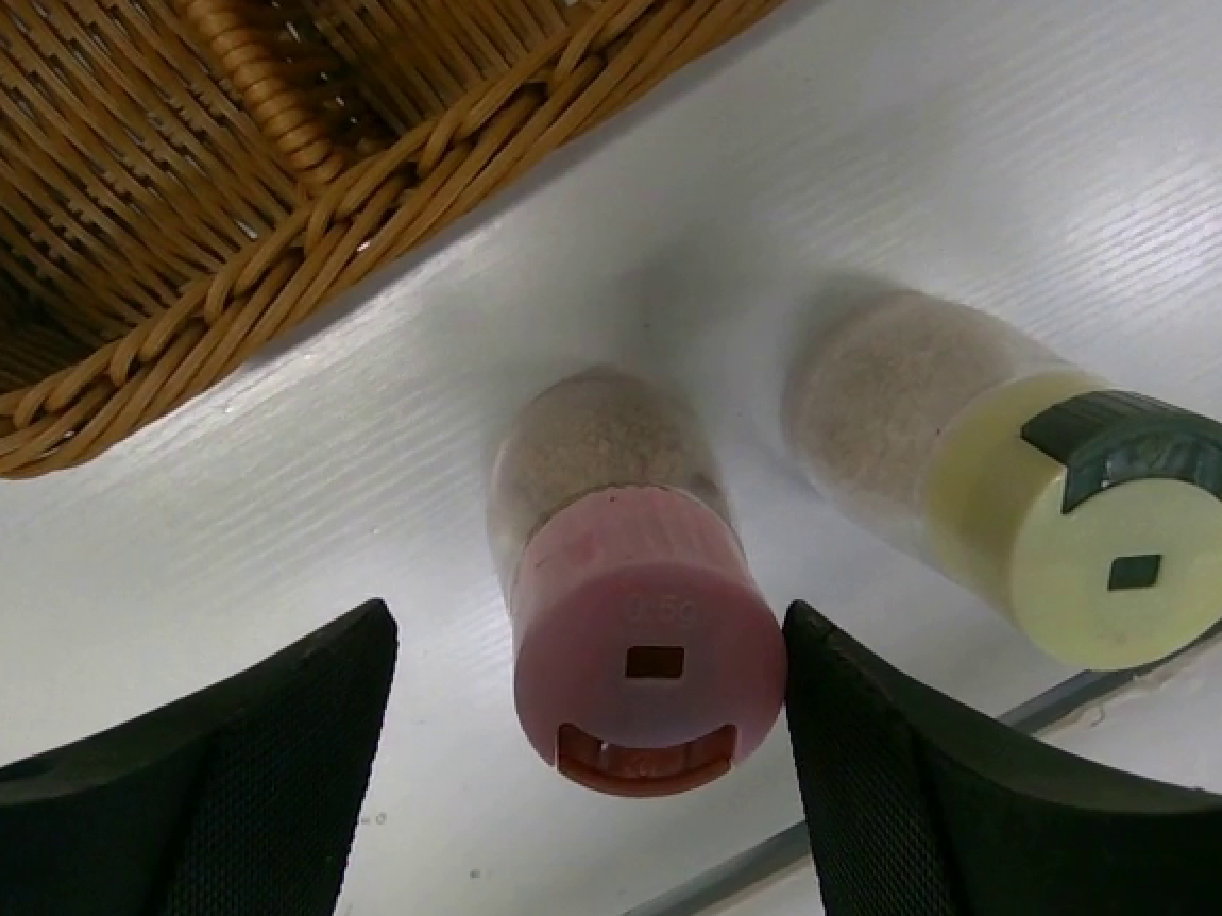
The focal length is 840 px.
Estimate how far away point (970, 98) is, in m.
0.210
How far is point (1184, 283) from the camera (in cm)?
23.3
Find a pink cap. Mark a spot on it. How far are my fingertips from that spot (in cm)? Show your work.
Where the fingertips would meet: pixel (582, 611), depth: about 14.9 cm
Pink cap: pixel (649, 670), depth: about 13.7 cm
Ahead = object depth - fingertip depth = 13.7 - 14.9 = -1.2 cm
Right of the fingertips: about 1.1 cm
Down from the fingertips: about 0.8 cm
Straight-line distance = sqrt(ahead^2 + right^2 + down^2) = sqrt((-1.2)^2 + 1.1^2 + 0.8^2) = 1.8 cm
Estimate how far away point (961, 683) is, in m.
0.274
